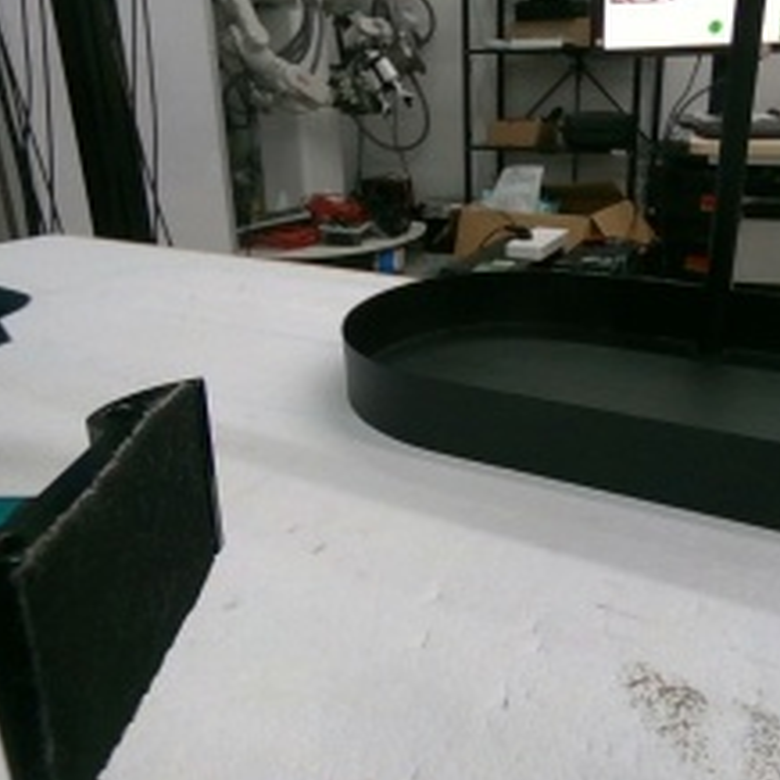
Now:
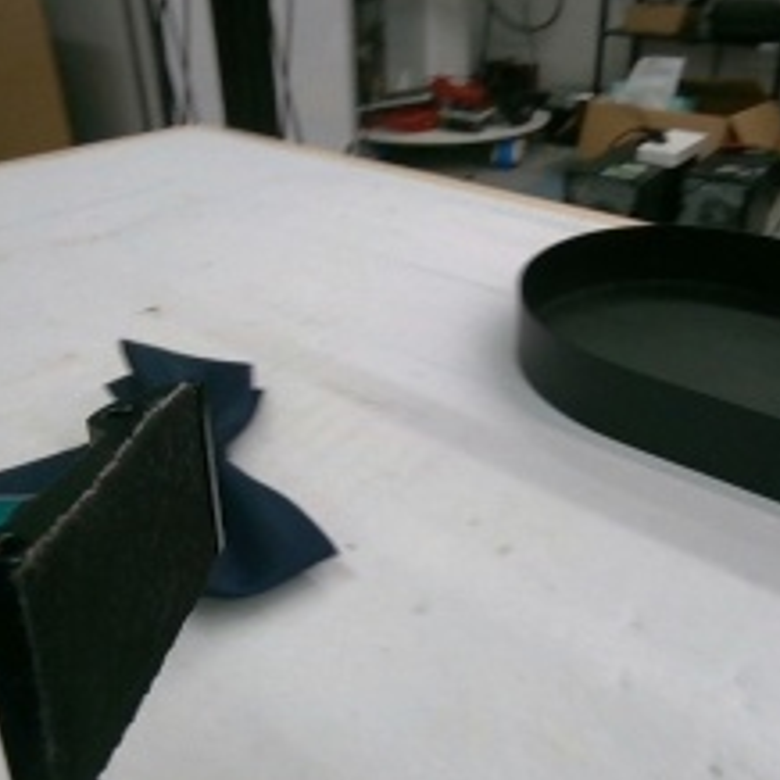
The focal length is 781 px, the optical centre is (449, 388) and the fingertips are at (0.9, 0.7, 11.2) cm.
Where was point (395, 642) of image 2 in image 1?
[203, 634]
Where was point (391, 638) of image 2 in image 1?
[200, 632]
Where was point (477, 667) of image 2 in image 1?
[283, 646]
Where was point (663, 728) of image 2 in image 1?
[459, 675]
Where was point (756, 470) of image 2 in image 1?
[568, 462]
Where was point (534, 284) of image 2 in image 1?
[361, 327]
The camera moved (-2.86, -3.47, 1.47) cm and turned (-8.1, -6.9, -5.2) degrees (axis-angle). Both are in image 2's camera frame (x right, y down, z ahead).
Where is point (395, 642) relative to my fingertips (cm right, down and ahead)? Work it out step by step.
Match in image 1: (203, 634)
Lens distortion: small
Without the rotation = (203, 634) rotated by (8.1, 6.9, 5.2) degrees = (294, 494)
Disparity in y = 494 - 642 = -148 px
Pixels from centre = 494 - 388 = 106 px
Depth = (focal length × move down - pixels from centre × move ahead) / disparity = (781 × (-3.47) - 106 × 1.47) / (-148) = (-2710.07 - 155.82) / (-148) = -2865.89 / (-148) = 19.4 cm
Right of the camera = (x - centre x) × depth / focal length = (395 - 449) × 19.4 / 781 = -1.3 cm
Down from the camera = (y - centre y) × depth / focal length = (642 - 388) × 19.4 / 781 = 6.3 cm
Offset = (right, down, depth) - fingertips = (-1.3, 6.3, 19.4) - (0.9, 0.7, 11.2) = (-2.2, 5.6, 8.2) cm
Between the fingers? no
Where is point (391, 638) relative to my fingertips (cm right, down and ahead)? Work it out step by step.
Match in image 1: (200, 632)
Lens distortion: small
Without the rotation = (200, 632) rotated by (8.1, 6.9, 5.2) degrees = (291, 492)
Disparity in y = 492 - 638 = -146 px
Pixels from centre = 492 - 388 = 104 px
Depth = (focal length × move down - pixels from centre × move ahead) / disparity = (781 × (-3.47) - 104 × 1.47) / (-146) = (-2710.07 - 152.88) / (-146) = -2862.95 / (-146) = 19.6 cm
Right of the camera = (x - centre x) × depth / focal length = (391 - 449) × 19.6 / 781 = -1.5 cm
Down from the camera = (y - centre y) × depth / focal length = (638 - 388) × 19.6 / 781 = 6.3 cm
Offset = (right, down, depth) - fingertips = (-1.5, 6.3, 19.6) - (0.9, 0.7, 11.2) = (-2.4, 5.6, 8.4) cm
Between the fingers? no
